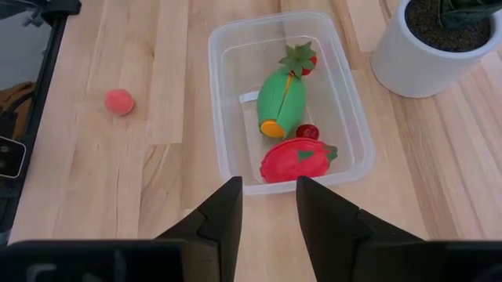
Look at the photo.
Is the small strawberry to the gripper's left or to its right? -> right
